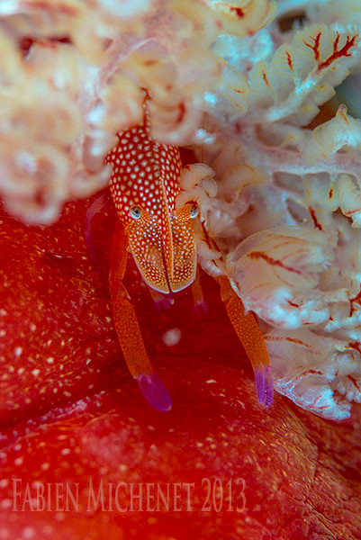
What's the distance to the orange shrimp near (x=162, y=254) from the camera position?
1.0 in
